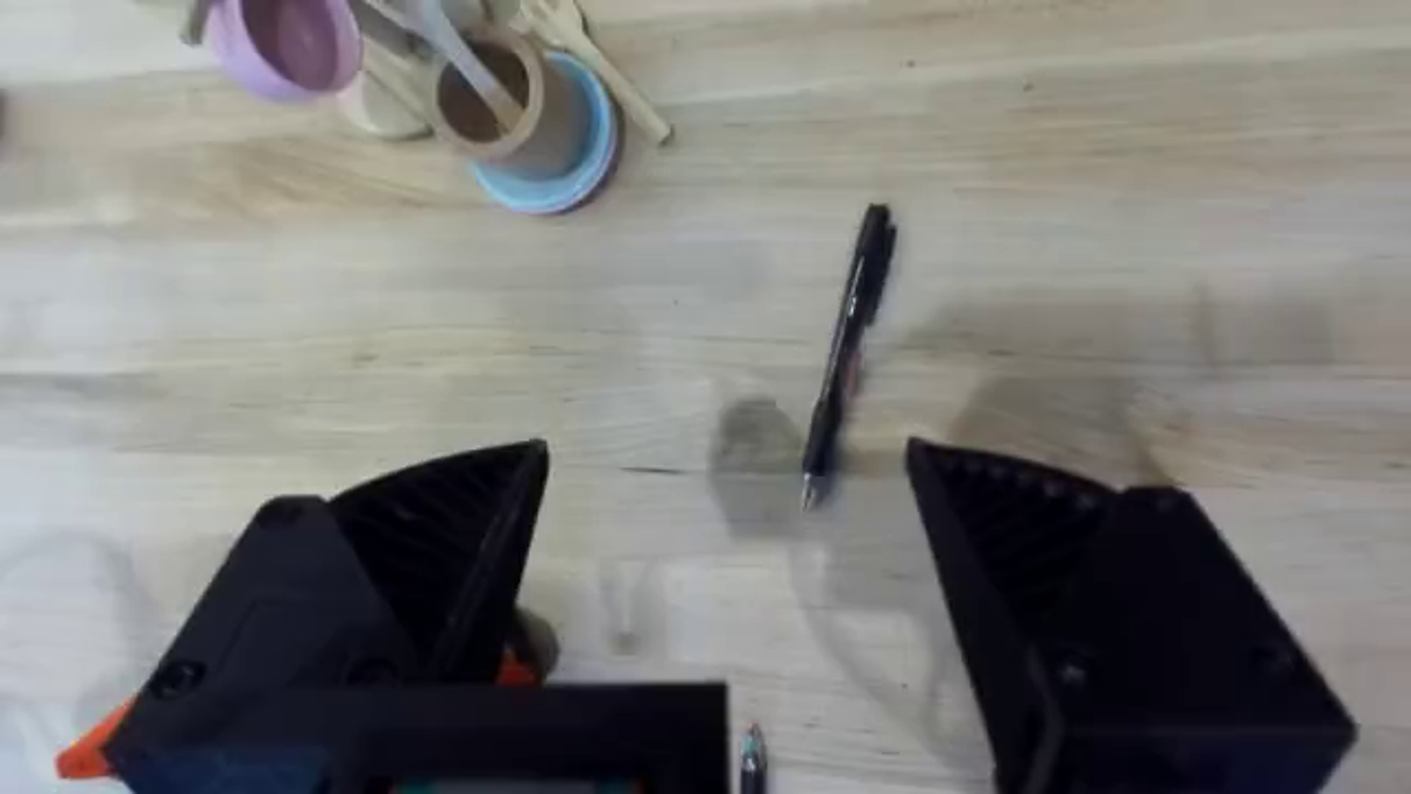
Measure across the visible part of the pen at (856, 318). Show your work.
True span: about 14.4 cm
Opposite edges: (808, 509), (885, 205)
Span in the image = sqrt((885 - 808)^2 + (509 - 205)^2) = 314 px
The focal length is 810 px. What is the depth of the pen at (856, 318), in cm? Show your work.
Depth = focal length * true span / span in the image = 810 * 14.4 / 314 = 37.1 cm
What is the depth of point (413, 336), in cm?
43.4
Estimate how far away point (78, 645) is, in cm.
47.7
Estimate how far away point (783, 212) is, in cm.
38.8
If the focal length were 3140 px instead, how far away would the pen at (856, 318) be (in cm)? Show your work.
Depth = focal length * true span / span in the image = 3140 * 14.4 / 314 = 144.0 cm
